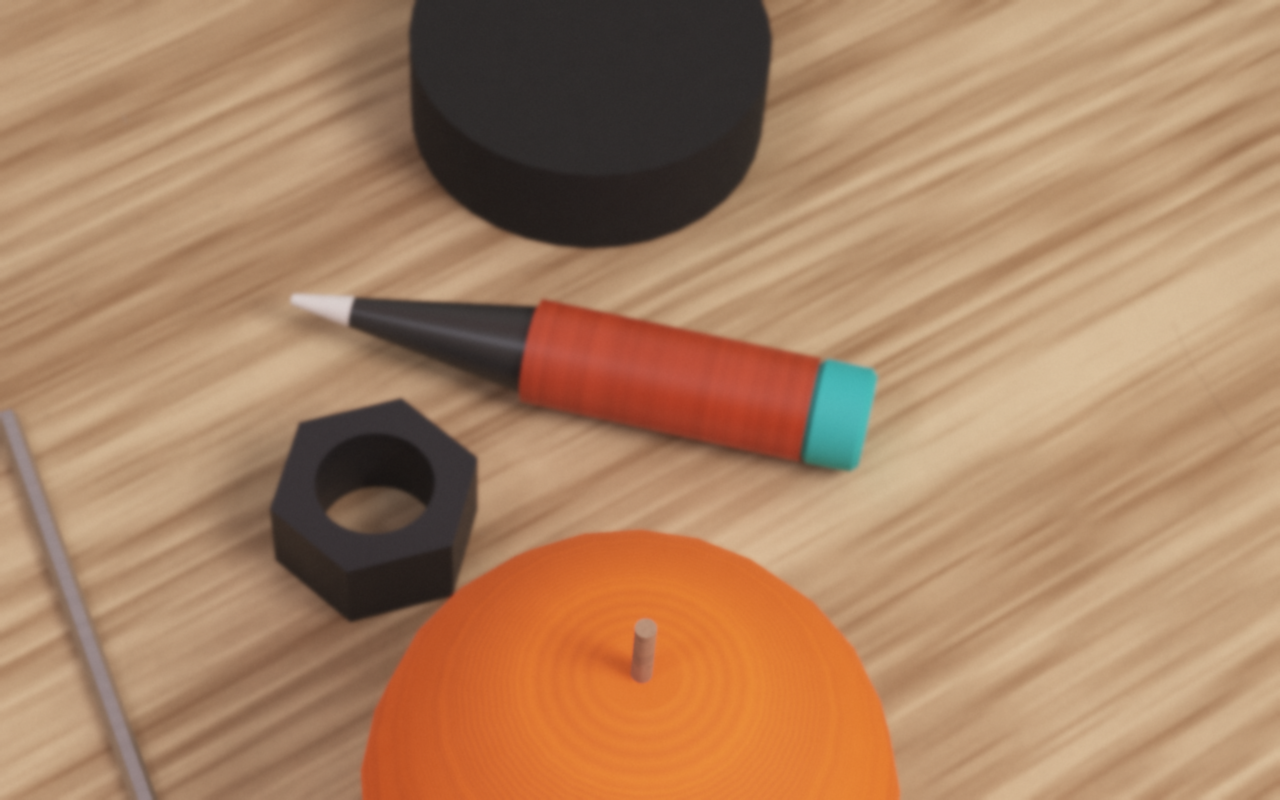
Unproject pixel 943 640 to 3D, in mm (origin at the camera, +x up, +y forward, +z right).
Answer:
(-34, 404, 42)

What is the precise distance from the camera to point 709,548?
35.1 centimetres

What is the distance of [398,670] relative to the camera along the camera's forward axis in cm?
34.8

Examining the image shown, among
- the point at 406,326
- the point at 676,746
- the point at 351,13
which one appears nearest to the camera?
the point at 676,746

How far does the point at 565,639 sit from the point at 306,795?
69 millimetres

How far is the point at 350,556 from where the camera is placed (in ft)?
1.284

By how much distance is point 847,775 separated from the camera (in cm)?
33.4

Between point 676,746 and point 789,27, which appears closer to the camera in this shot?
point 676,746

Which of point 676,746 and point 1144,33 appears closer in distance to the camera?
point 676,746

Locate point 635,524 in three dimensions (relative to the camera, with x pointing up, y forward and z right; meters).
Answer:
(-0.018, 0.413, -0.001)

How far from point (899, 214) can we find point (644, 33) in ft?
0.158

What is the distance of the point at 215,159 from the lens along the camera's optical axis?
44.8 cm

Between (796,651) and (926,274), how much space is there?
117mm

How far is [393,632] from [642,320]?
0.190ft

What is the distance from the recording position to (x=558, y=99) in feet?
1.426

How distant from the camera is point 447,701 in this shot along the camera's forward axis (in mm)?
334

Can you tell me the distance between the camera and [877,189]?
0.451 m
